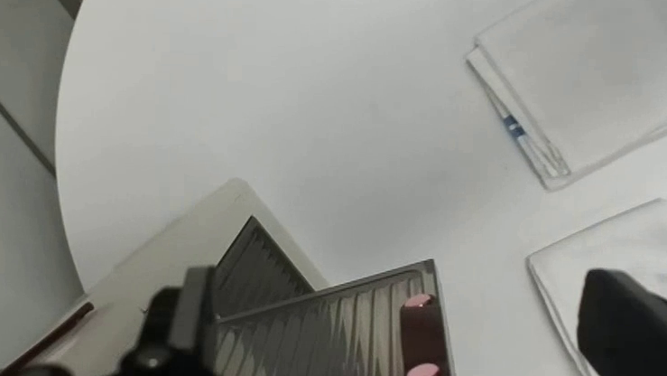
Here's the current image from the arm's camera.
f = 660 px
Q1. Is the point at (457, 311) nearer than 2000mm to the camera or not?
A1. yes

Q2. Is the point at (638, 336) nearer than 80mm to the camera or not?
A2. no

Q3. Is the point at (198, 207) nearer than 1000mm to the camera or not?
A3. yes

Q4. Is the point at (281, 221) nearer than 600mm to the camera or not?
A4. no

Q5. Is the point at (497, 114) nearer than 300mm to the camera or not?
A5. no

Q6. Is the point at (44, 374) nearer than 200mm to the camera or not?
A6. yes

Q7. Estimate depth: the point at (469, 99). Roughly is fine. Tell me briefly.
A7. Looking through the camera, the point at (469, 99) is about 709mm away.

